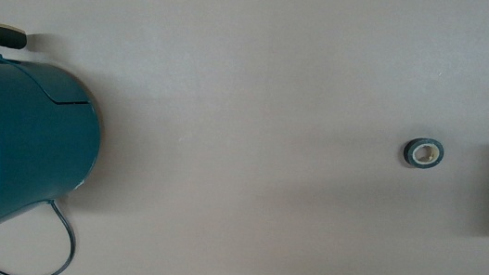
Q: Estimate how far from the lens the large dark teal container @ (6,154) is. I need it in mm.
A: Roughly 393 mm.
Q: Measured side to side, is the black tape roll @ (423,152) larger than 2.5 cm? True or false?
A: true
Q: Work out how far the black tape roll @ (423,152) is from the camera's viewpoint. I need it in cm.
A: Approximately 58.6 cm.
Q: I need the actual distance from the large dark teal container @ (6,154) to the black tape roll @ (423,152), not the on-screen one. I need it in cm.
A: Somewhere around 59.4 cm.
